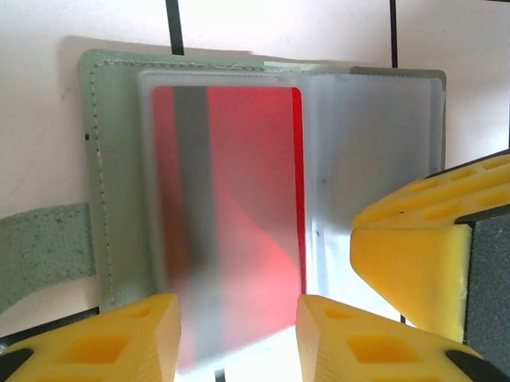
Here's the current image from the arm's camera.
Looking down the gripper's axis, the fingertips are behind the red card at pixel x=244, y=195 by 1.5 inches.
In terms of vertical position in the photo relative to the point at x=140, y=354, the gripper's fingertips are further up.
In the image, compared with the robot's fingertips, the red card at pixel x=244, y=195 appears higher.
